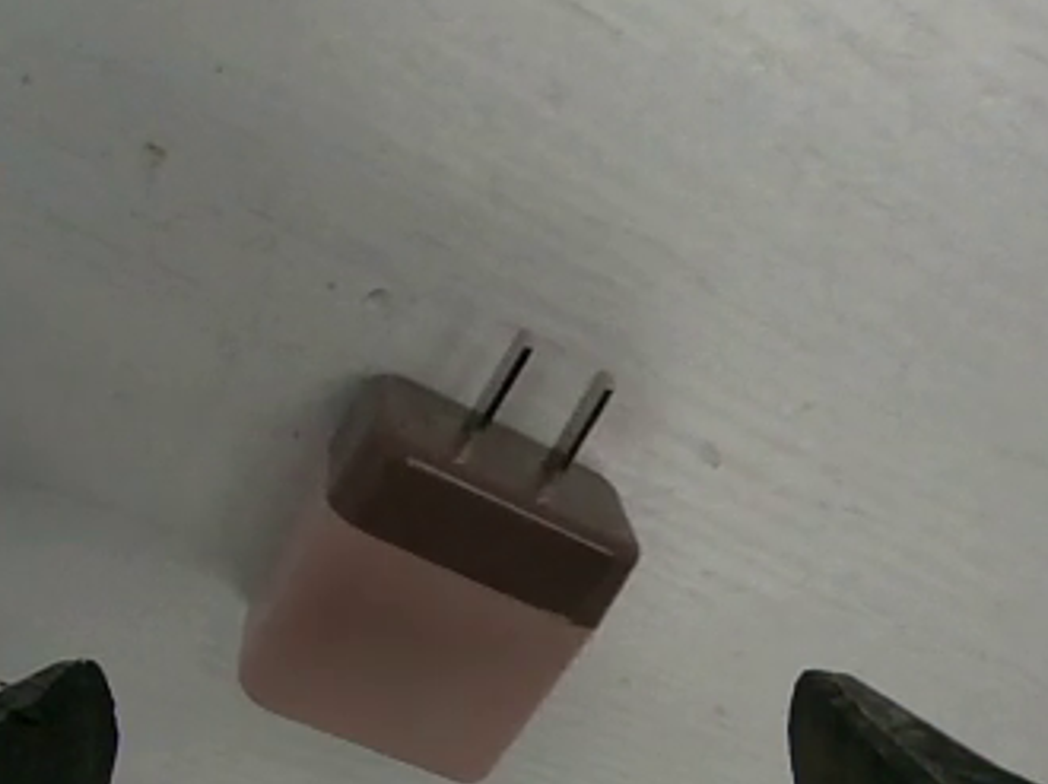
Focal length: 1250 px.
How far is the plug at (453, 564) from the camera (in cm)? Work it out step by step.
True size ≈ 4.9 cm
Edges: (371, 746), (516, 428)
Apparent size = √((516 - 371)² + (746 - 428)²) = 349 px
Distance = focal length × true size / apparent size = 1250 × 4.9 / 349 = 17.6 cm
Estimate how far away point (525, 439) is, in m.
0.180
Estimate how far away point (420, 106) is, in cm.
16.1
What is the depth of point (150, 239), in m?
0.164
